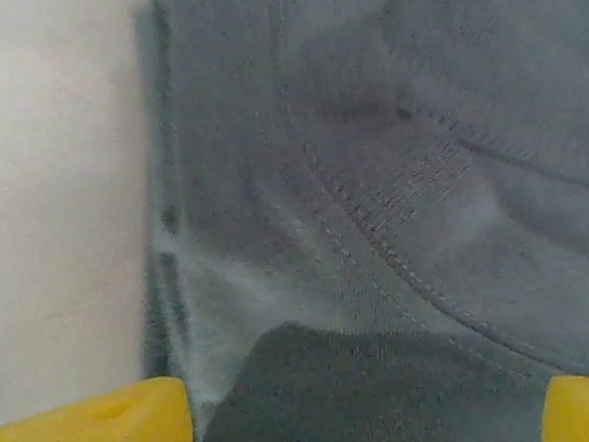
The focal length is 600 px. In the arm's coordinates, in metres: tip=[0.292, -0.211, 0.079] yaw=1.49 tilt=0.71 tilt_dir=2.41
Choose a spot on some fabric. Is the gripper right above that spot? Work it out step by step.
Fabric: pixel (372, 277)
Going straight down, the gripper lands at: (286, 367)
Offset right in the image ≈ 0.016 m
Offset up in the image ≈ 0.018 m
Image right, in the arm's axes = (cos(yaw), sin(yaw)) = (cos(1.49), sin(1.49)) = (0.081, 0.997)
Image up, in the arm's axes = (-sin(yaw), cos(yaw)) = (-0.997, 0.081)
Move = offset right × image right + offset up × image up = 0.016 × (0.081, 0.997) + 0.018 × (-0.997, 0.081) = (-0.017, 0.017) m
Target = tip + move = (0.292, -0.211) + (-0.017, 0.017) = (0.275, -0.194) m
Length of the move = √((-0.017)² + 0.017²) = 0.024 m
Lined up (within 0.02 m)? 0.024 ≥ 0.02, so no
